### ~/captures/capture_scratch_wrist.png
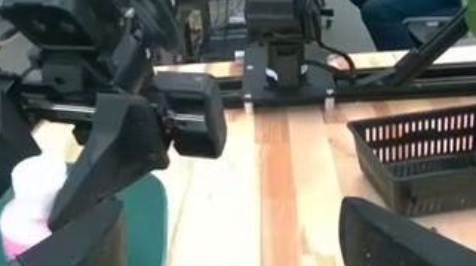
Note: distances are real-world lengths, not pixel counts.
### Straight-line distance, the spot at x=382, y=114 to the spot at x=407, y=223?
Roughly 556 millimeters

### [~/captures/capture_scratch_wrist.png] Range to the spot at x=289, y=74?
Roughly 663 millimeters

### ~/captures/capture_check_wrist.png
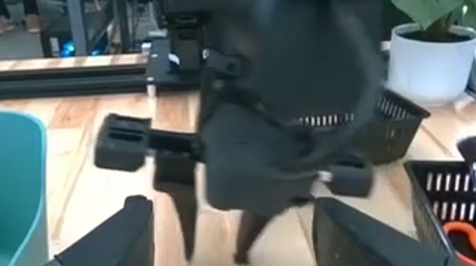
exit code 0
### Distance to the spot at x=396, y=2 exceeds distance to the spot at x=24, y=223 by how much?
Roughly 171 millimeters

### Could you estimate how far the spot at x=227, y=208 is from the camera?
Roughly 262 millimeters

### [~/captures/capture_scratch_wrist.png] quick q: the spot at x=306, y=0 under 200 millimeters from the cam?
No

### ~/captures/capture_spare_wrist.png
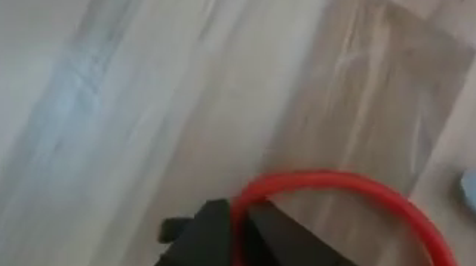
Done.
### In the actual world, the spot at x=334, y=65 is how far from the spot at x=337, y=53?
Roughly 3 millimeters

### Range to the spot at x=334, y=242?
Roughly 110 millimeters

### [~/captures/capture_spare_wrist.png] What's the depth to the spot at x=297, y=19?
Roughly 111 millimeters

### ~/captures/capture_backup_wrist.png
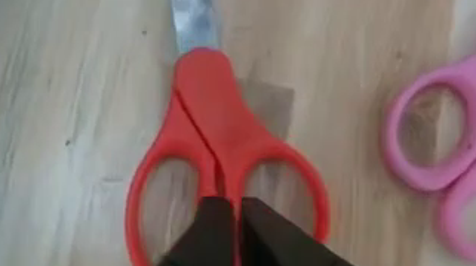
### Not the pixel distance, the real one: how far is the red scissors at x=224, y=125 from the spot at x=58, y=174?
Roughly 51 millimeters

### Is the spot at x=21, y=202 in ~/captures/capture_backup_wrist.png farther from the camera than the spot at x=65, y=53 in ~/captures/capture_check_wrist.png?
No

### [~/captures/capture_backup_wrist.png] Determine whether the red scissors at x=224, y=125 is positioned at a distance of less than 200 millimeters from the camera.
Yes

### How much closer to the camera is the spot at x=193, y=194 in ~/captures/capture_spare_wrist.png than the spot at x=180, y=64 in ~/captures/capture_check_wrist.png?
564 millimeters

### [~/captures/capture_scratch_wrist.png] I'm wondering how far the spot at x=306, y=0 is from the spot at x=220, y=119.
Roughly 379 millimeters

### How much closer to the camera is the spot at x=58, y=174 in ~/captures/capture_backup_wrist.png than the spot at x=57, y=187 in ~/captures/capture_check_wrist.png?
317 millimeters

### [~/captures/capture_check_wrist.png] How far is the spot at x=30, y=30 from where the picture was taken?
Roughly 3901 millimeters

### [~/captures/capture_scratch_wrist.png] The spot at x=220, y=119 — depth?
Roughly 276 millimeters

